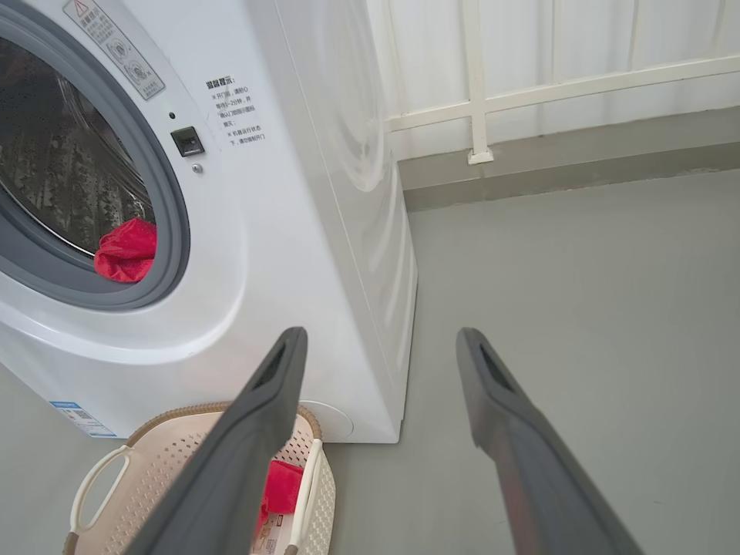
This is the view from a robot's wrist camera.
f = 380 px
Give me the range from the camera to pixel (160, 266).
42.5 cm
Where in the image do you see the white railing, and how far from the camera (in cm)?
(576, 89), 113.8 cm
